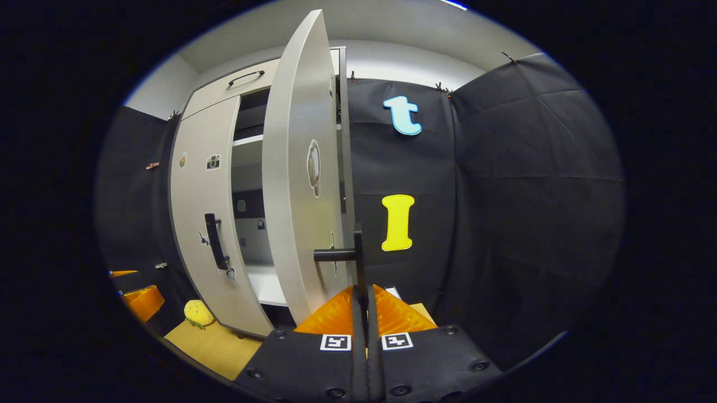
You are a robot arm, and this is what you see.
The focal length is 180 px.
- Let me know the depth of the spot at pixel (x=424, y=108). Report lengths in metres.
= 0.694
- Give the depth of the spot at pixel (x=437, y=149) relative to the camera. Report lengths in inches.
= 28.3
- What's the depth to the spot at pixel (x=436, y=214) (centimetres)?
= 75.8
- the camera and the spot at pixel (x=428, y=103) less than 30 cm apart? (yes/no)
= no
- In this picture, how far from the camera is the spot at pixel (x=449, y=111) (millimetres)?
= 696
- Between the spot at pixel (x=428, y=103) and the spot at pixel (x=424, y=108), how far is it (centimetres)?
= 4.5
